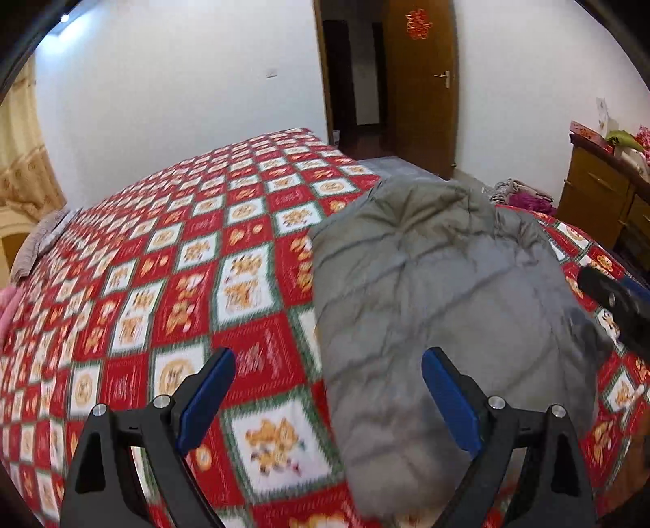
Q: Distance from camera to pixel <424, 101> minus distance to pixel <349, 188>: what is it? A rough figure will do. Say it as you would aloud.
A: one hundred twenty-three centimetres
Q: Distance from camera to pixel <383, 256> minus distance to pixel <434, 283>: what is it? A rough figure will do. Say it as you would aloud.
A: four centimetres
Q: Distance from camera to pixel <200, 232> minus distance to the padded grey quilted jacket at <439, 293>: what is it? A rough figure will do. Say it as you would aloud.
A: twenty-nine centimetres
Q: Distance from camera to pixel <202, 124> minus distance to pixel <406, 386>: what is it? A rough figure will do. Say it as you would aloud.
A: one hundred forty-two centimetres
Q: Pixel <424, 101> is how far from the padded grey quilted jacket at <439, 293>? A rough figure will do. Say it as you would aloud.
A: two hundred thirty-nine centimetres
